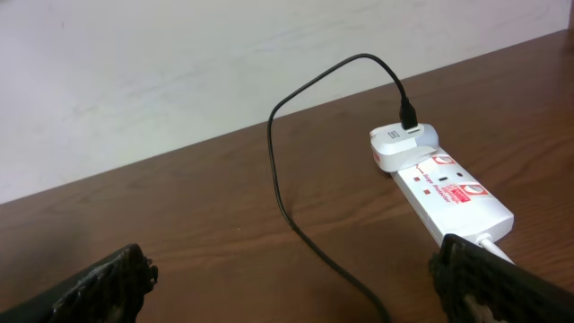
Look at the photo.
- After going 4 in forward, am I still short of the socket seen at 445,183?
a) No b) Yes
- b
- Left/right offset of the socket seen at 445,183 with respect to the end effector?
a) right: 6.3 in b) left: 6.3 in
- a
